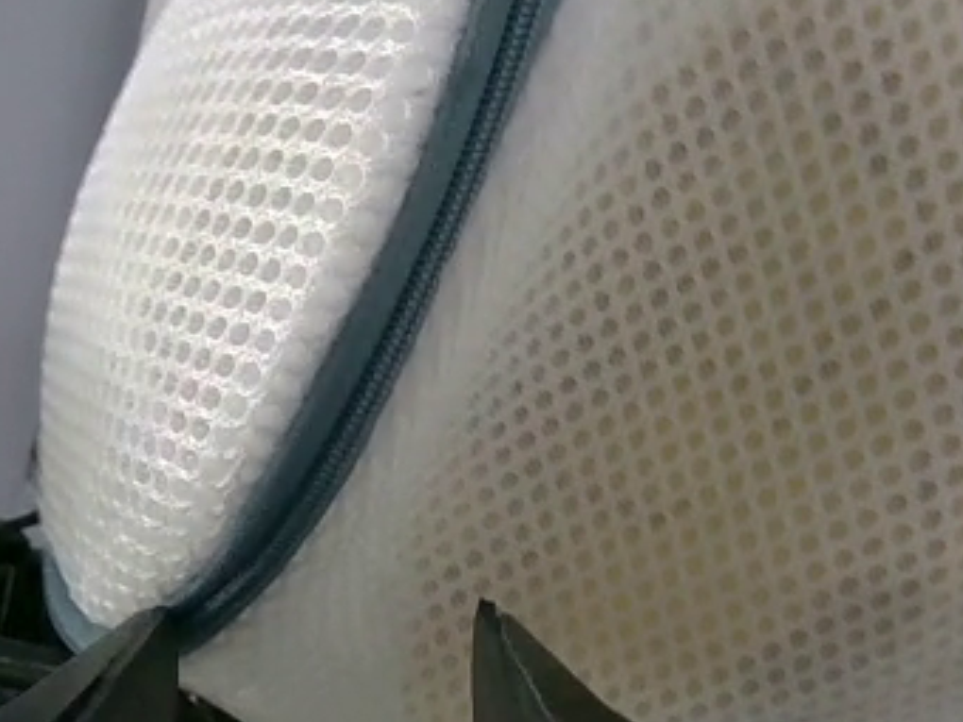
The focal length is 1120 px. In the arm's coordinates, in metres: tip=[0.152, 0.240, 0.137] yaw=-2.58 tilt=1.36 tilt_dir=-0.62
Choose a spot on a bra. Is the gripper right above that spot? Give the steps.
Bra: at (848, 392)
Spot straight below the gripper: (370, 640)
Offset right in the picture ~ 0.047 m
Offset up in the picture ~ 0.028 m
Picture right, in the arm's axes = (cos(yaw), sin(yaw)) = (cos(-2.58), sin(-2.58)) = (-0.846, -0.533)
Picture up, in the arm's axes = (-sin(yaw), cos(yaw)) = (0.533, -0.846)
Move = offset right * picture right + offset up * picture up = 0.047 * (-0.846, -0.533) + 0.028 * (0.533, -0.846) = (-0.025, -0.049) m
Target = tip + move = (0.152, 0.240) + (-0.025, -0.049) = (0.127, 0.191) m
Distance to move = sqrt((-0.025)**2 + (-0.049)**2) = 0.055 m
Lined up (within 0.02 m)? 0.055 >= 0.02, so no
